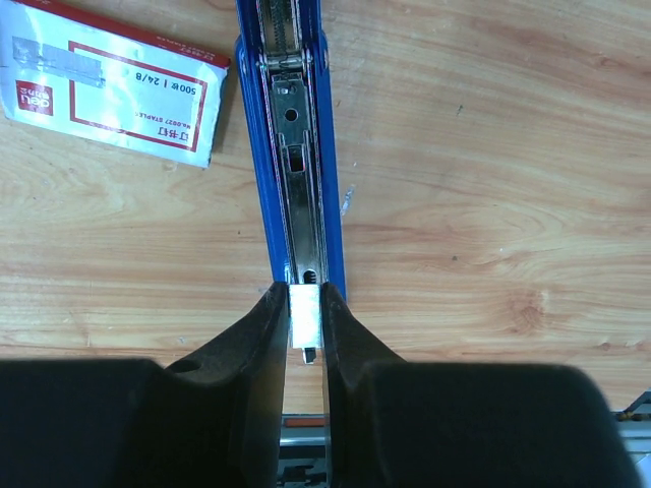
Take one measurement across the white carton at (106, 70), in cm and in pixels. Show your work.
Real span ≈ 4.1 cm
Edge pixels: (90, 139), (119, 22)
Span in the image = √((119 − 90)² + (139 − 22)²) = 121 px
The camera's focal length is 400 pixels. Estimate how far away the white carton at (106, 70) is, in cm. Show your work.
Distance from the camera = focal length × real span / span in the image = 400 × 4.1 / 121 = 13.6 cm
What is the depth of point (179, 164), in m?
0.163
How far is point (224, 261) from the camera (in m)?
0.196
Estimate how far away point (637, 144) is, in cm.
18.3
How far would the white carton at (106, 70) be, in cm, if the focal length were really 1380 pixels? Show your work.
Distance from the camera = focal length × real span / span in the image = 1380 × 4.1 / 121 = 46.8 cm
